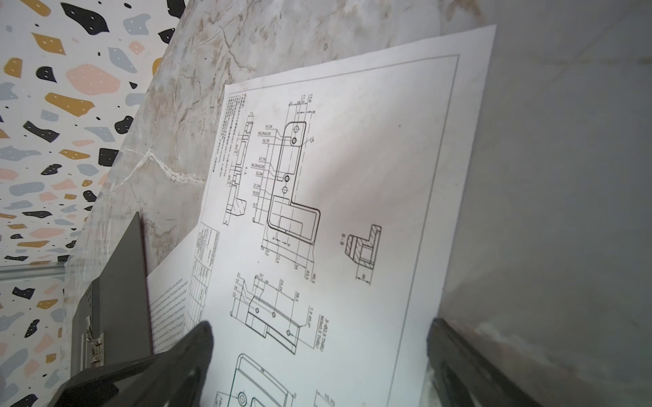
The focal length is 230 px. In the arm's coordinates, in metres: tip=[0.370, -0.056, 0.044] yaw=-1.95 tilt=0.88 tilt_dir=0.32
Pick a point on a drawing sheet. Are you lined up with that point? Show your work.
Drawing sheet: pixel (345, 140)
Spot straight below the gripper: (355, 313)
Offset right in the image ≈ -0.002 m
Offset up in the image ≈ 0.089 m
Image right, in the arm's axes = (cos(yaw), sin(yaw)) = (cos(-1.95), sin(-1.95)) = (-0.370, -0.929)
Image up, in the arm's axes = (-sin(yaw), cos(yaw)) = (0.929, -0.370)
Move = offset right × image right + offset up × image up = -0.002 × (-0.370, -0.929) + 0.089 × (0.929, -0.370) = (0.083, -0.031) m
Goal = tip + move = (0.370, -0.056) + (0.083, -0.031) = (0.453, -0.087) m
Distance to move = √(0.083² + (-0.031)²) = 0.089 m
Lined up (within 0.02 m)? 0.089 ≥ 0.02, so no
